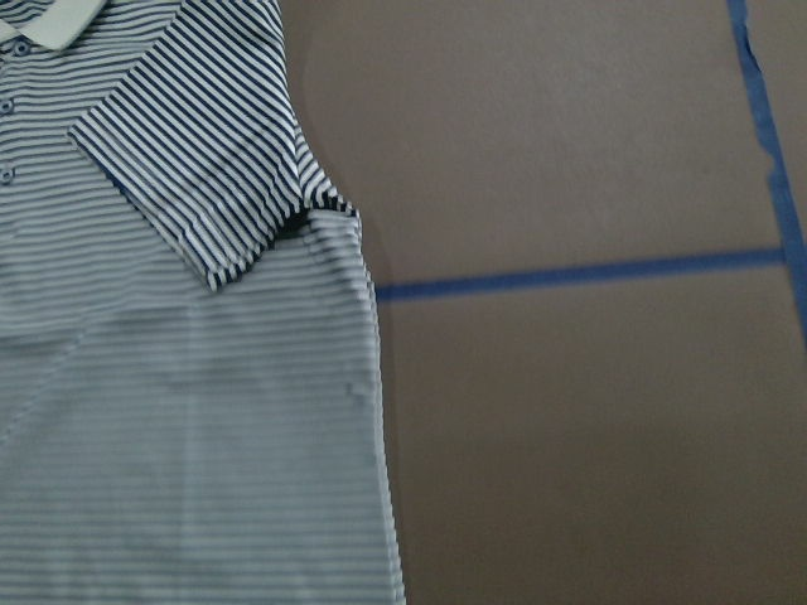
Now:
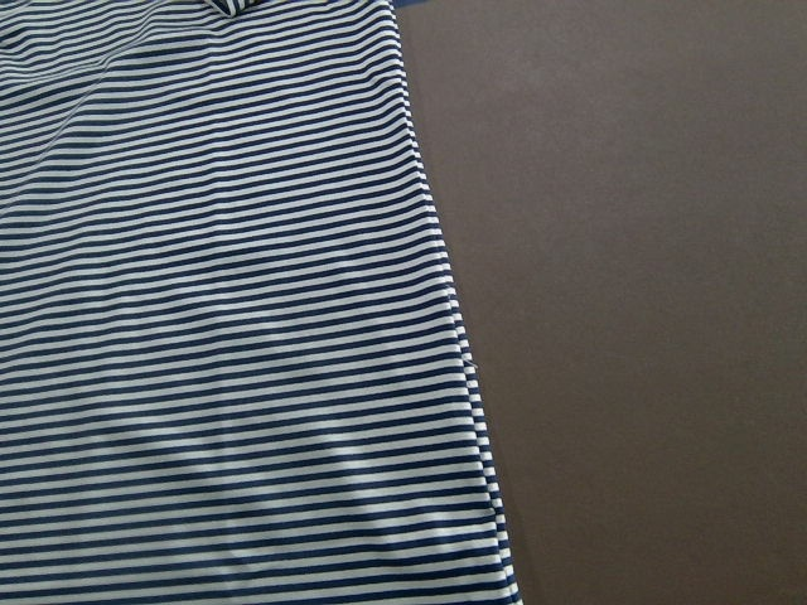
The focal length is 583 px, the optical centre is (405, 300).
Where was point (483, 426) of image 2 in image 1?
out of view
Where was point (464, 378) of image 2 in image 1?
out of view
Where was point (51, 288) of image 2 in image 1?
[20, 562]
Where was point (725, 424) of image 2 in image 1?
out of view
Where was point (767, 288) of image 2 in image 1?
out of view
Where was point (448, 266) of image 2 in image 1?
out of view
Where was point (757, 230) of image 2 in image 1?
out of view
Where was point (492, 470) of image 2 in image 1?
out of view
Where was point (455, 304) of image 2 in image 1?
out of view
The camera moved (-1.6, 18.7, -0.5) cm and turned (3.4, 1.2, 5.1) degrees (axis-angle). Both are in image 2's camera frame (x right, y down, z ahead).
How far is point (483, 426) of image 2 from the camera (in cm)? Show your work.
In image 1: out of view, so can't triangulate
Estimated depth ≈ 25.1 cm
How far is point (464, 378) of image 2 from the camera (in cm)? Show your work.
In image 1: out of view, so can't triangulate
Estimated depth ≈ 25.7 cm
